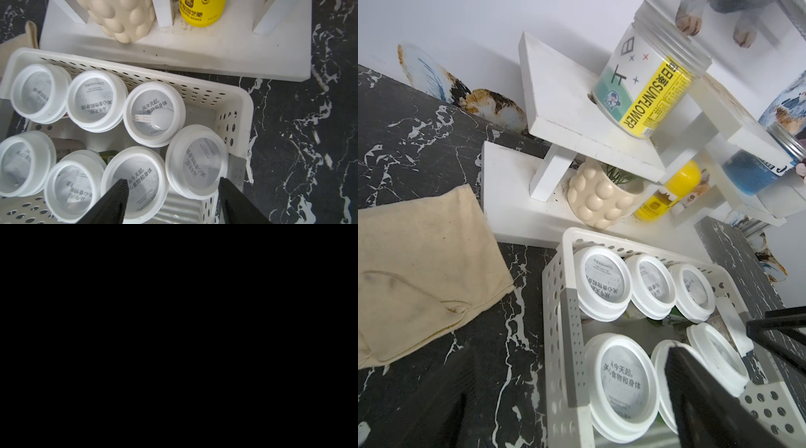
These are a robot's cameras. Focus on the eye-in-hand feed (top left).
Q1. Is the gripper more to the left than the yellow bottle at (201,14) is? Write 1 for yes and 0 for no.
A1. 1

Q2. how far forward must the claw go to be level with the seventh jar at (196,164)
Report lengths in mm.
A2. 32 mm.

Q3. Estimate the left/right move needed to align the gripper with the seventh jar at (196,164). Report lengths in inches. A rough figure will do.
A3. 1 in to the right or so.

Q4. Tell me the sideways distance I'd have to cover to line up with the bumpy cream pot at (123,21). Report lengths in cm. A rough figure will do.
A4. Should be 7 cm to the left.

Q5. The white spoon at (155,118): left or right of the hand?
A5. Looks like left.

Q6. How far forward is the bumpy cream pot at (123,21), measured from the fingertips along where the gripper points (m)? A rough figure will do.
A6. Approximately 0.15 m.

